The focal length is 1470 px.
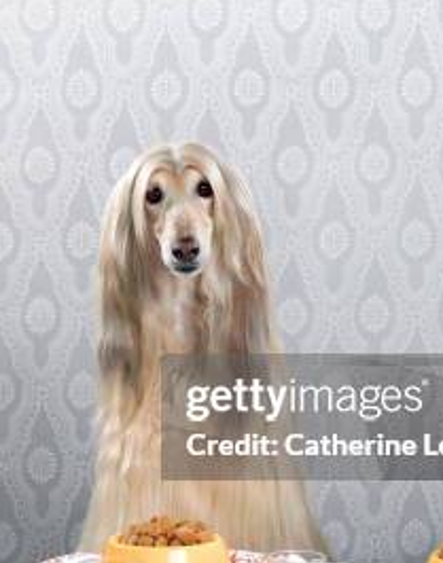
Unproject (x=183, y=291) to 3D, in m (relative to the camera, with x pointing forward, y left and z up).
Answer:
(2.52, 0.07, -0.02)

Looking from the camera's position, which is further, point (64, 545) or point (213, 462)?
point (64, 545)

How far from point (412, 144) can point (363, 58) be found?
0.22m

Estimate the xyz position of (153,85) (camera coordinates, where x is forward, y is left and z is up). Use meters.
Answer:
(3.19, 0.15, 0.43)

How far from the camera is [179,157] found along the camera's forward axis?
252 centimetres

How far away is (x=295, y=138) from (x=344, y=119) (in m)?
0.11

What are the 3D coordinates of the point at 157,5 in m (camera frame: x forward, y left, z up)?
(3.18, 0.14, 0.60)

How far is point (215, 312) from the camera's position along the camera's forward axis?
2531 mm

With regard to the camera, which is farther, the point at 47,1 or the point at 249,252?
the point at 47,1

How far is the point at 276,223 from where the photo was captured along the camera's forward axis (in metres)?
3.21

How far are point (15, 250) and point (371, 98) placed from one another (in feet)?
2.79

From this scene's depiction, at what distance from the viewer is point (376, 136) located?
3.20 m

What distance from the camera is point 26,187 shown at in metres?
3.22

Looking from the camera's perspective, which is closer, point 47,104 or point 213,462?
point 213,462

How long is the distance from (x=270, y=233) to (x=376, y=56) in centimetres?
45

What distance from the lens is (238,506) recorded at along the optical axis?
2491 mm

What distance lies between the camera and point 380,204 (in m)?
3.21

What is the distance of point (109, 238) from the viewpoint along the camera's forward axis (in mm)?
2544

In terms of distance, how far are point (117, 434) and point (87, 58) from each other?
3.39 ft

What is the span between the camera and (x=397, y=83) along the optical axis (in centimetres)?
319

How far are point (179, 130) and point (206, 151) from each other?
658 mm
